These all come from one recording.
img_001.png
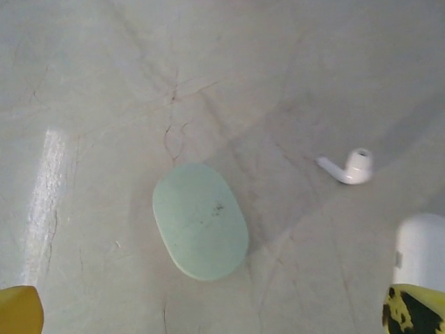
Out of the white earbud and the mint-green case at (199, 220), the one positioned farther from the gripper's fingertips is the white earbud.
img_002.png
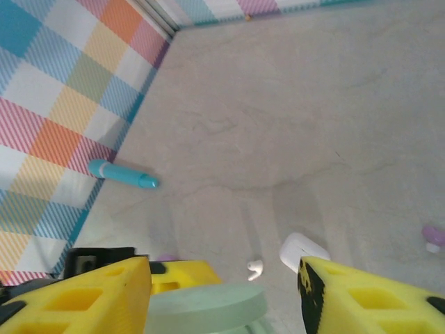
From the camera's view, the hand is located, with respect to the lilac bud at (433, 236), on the left.
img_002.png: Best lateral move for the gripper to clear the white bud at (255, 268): left.
